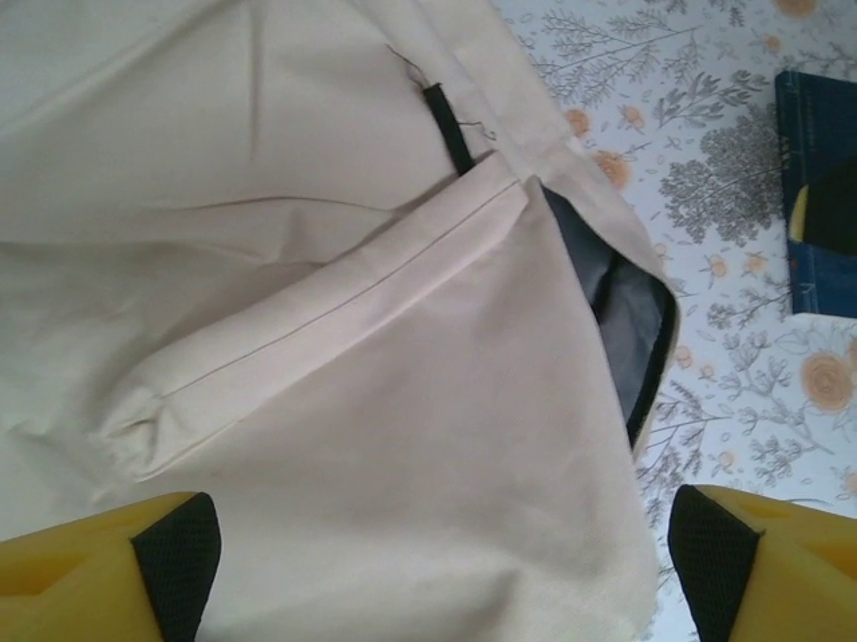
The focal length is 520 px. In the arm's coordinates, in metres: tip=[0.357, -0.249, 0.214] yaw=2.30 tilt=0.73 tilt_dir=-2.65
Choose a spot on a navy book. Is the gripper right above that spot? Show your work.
Navy book: pixel (814, 201)
Spot straight below the gripper: (374, 479)
Gap right in the picture ~ 0.254 m
Gap up in the picture ~ 0.152 m
Picture right, in the arm's axes = (cos(yaw), sin(yaw)) = (cos(2.30), sin(2.30)) = (-0.666, 0.746)
Picture up, in the arm's axes = (-sin(yaw), cos(yaw)) = (-0.746, -0.666)
Move = gap right * picture right + gap up * picture up = 0.254 * (-0.666, 0.746) + 0.152 * (-0.746, -0.666) = (-0.283, 0.088) m
Goal = tip + move = (0.357, -0.249) + (-0.283, 0.088) = (0.074, -0.161) m
Length of the move = sqrt((-0.283)**2 + 0.088**2) = 0.296 m
Lined up (within 0.02 m)? 0.296 >= 0.02, so no
